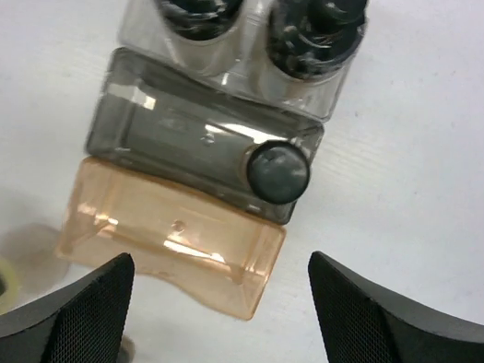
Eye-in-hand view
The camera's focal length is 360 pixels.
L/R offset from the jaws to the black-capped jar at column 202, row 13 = left: 1 centimetre
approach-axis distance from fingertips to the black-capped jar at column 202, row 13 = 13 centimetres
